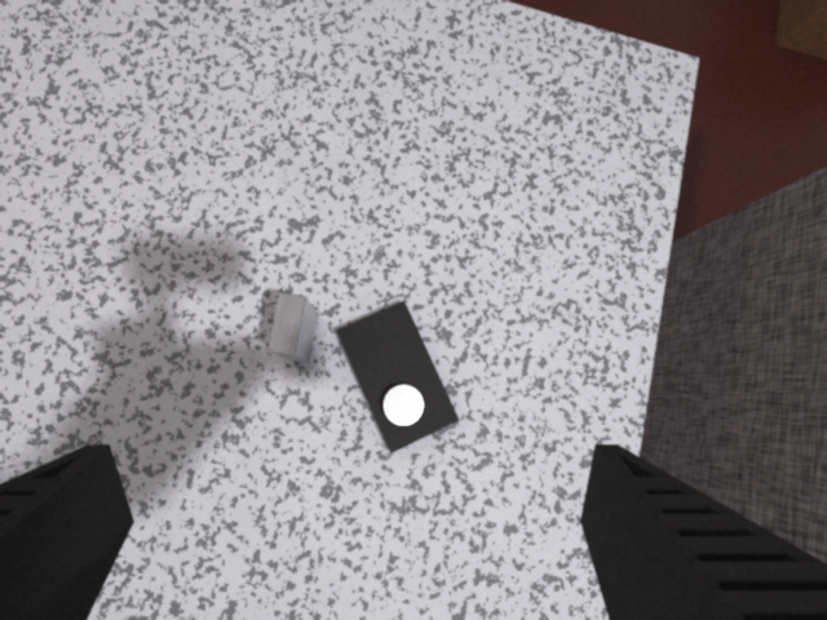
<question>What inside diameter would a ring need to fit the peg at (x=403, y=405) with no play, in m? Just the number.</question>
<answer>0.033</answer>
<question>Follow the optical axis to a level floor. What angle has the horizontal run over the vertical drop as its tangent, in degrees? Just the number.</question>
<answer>11</answer>
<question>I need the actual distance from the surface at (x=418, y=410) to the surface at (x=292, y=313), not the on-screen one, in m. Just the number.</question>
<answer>0.136</answer>
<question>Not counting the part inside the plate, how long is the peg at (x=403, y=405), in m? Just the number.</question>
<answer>0.016</answer>
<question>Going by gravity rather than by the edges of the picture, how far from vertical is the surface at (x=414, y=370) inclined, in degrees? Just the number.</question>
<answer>90</answer>
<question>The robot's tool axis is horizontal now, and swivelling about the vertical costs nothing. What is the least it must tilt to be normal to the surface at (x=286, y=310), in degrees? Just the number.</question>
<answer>90</answer>
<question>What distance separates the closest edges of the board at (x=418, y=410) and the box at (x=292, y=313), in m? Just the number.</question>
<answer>0.019</answer>
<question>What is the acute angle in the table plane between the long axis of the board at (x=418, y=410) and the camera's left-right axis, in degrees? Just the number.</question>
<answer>65</answer>
